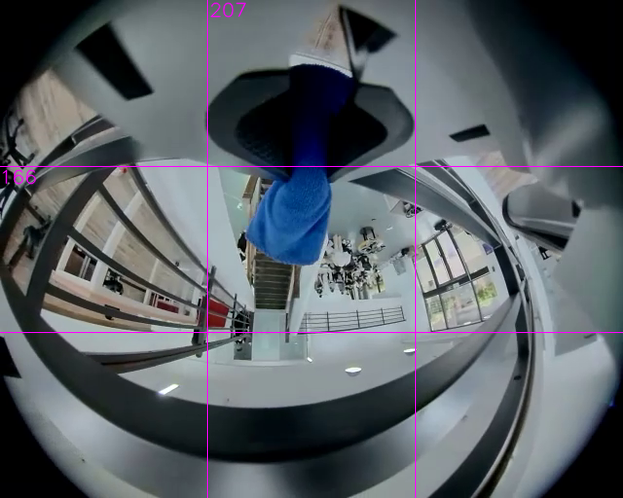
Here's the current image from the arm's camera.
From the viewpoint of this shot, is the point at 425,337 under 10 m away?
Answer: yep
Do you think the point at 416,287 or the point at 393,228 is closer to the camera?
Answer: the point at 393,228
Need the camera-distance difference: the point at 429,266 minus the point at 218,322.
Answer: 4.20 m
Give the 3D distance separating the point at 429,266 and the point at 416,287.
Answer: 1.29 m
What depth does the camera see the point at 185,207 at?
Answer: 0.75 m
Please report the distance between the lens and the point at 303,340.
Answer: 6.76 m
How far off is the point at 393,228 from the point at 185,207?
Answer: 6.56 m
